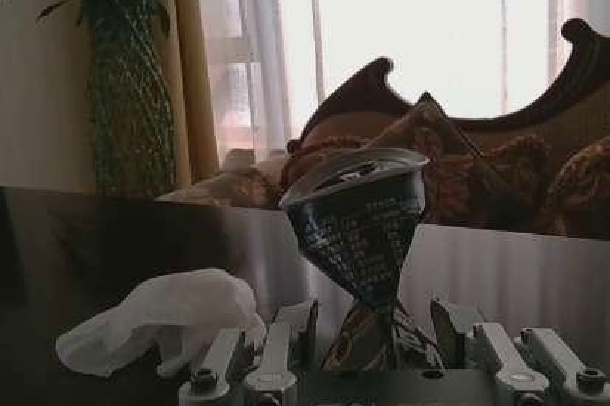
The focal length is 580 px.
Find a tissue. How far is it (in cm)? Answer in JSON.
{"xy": [161, 318], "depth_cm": 25.3}
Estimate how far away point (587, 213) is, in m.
1.25
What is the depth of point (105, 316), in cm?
27.7
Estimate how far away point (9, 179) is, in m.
2.47
